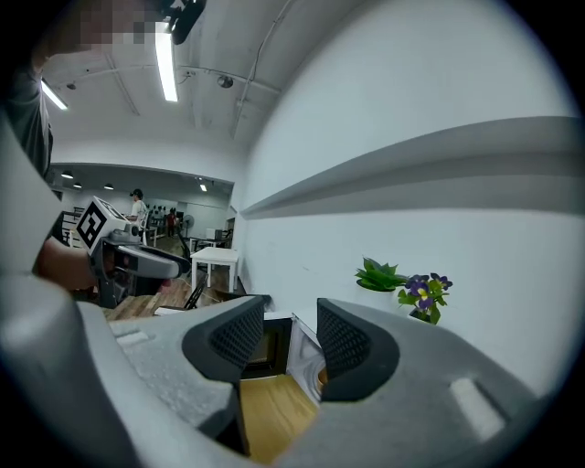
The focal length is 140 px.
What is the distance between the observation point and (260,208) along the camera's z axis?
1.895 m

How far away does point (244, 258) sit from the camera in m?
2.575

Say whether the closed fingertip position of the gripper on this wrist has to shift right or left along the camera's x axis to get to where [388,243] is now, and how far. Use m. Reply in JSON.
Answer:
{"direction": "right", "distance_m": 0.358}

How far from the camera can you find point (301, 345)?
346 millimetres

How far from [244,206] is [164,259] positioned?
220.6 cm

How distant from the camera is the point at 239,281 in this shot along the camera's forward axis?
2.816 m

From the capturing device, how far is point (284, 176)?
35.64 inches

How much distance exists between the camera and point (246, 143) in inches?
110.67

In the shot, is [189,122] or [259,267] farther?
[189,122]

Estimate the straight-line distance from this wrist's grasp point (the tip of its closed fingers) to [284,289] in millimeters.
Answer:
1052

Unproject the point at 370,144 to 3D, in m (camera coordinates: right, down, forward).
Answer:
(0.246, -0.273, 0.356)

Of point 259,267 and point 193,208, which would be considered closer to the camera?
point 259,267

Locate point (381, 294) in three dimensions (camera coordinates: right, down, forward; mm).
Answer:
(222, 155, 290)

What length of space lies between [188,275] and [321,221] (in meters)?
3.163

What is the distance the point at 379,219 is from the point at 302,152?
1.823ft

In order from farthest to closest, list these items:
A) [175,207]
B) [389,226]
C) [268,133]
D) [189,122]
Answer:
[175,207], [189,122], [268,133], [389,226]

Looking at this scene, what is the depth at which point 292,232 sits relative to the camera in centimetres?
106.9

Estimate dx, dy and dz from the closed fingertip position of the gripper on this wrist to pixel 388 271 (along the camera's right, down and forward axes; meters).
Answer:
(0.274, 0.056, 0.221)

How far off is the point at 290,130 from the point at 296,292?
3.958ft

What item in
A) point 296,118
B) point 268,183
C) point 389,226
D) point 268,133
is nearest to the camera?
point 389,226

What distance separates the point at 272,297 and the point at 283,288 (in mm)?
270

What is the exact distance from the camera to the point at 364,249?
53.2 centimetres

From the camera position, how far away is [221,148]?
2.569 meters

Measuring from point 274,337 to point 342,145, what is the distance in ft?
2.233

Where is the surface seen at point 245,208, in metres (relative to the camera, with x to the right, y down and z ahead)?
(-0.730, -0.367, 2.102)

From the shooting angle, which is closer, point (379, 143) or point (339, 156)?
point (379, 143)

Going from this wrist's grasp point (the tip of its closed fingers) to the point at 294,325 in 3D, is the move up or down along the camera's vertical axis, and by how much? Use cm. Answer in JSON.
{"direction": "down", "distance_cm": 20.2}
